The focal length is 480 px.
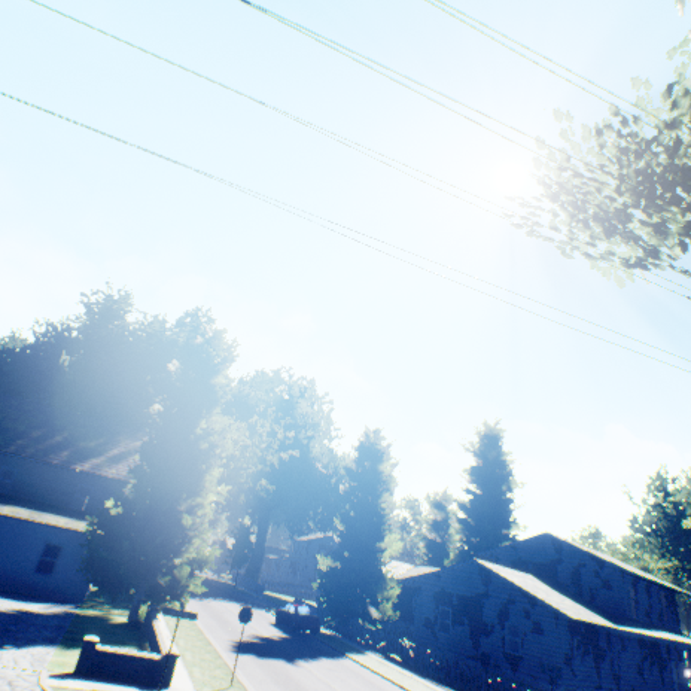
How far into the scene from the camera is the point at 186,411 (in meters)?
28.1

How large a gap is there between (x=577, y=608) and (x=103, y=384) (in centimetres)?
4130

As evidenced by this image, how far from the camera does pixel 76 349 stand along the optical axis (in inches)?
1989

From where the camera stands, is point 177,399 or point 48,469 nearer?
point 177,399

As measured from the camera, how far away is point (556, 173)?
33.8 ft

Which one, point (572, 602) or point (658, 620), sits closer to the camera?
point (572, 602)

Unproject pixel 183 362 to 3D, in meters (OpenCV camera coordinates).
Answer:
(-10.11, 0.92, 29.33)

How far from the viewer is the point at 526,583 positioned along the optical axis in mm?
34021

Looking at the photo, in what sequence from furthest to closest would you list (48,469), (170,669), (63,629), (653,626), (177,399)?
1. (653,626)
2. (48,469)
3. (177,399)
4. (63,629)
5. (170,669)

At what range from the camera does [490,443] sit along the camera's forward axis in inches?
2604

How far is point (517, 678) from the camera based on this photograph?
101ft

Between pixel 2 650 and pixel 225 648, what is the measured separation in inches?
439

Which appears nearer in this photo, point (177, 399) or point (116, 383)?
point (177, 399)

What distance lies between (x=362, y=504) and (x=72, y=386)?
2887cm

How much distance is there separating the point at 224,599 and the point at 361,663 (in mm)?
23334

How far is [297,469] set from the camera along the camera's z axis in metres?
69.5

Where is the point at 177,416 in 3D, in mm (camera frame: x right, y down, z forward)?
(-9129, 3684, 25826)

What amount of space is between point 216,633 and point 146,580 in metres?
6.92

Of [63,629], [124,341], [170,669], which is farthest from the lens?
[124,341]

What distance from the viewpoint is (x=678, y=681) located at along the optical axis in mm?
40098

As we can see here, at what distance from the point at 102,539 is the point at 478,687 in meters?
19.9

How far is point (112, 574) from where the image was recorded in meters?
23.9

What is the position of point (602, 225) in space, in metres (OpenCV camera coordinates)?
(5.48, -2.63, 10.34)
